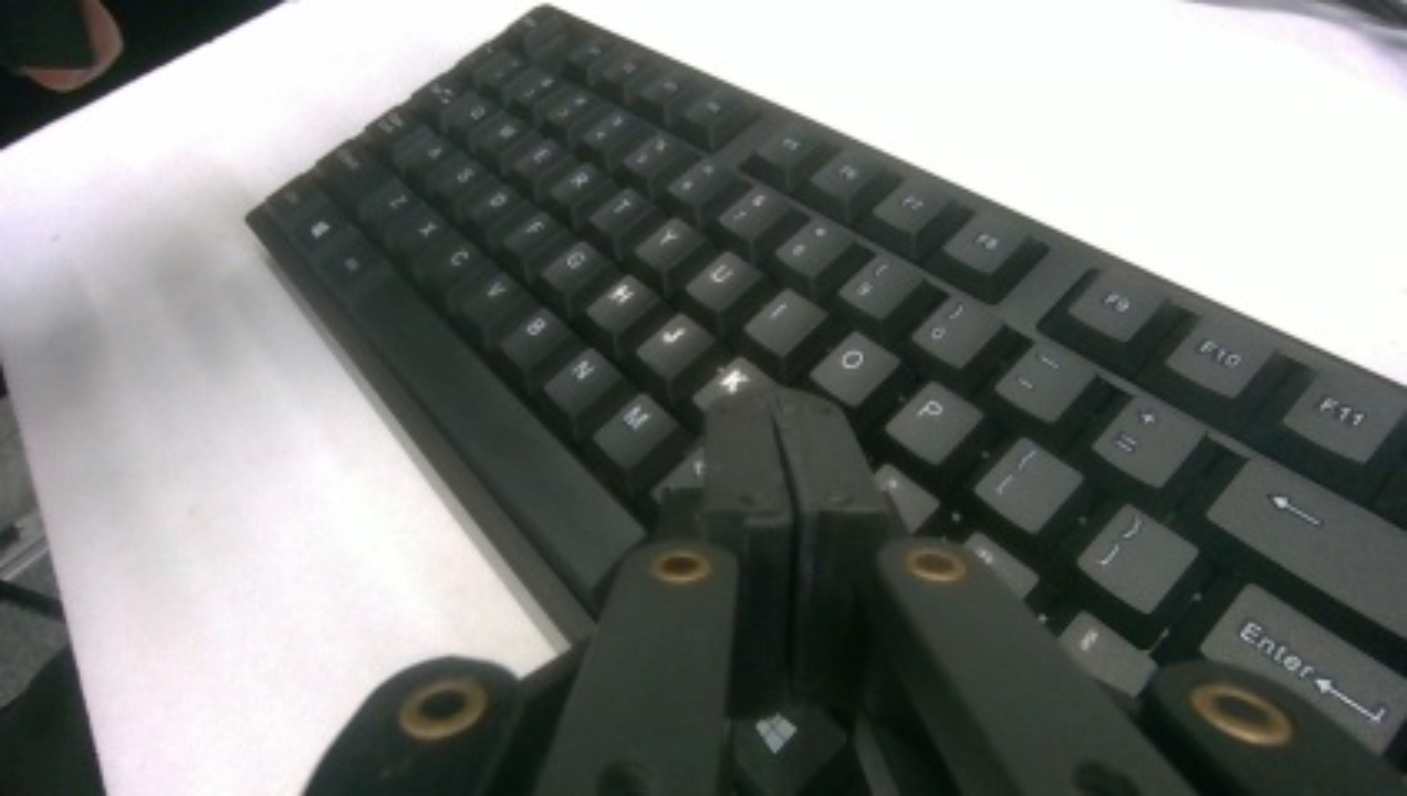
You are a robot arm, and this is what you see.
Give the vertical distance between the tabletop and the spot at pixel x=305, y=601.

0 mm.

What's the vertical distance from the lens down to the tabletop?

140 mm.

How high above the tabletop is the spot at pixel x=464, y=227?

16 mm.

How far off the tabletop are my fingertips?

43 mm.

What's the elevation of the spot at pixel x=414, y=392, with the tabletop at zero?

17 mm.

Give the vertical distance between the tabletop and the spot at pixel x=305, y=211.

17 mm.

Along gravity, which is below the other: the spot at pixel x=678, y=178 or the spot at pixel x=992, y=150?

The spot at pixel x=992, y=150.

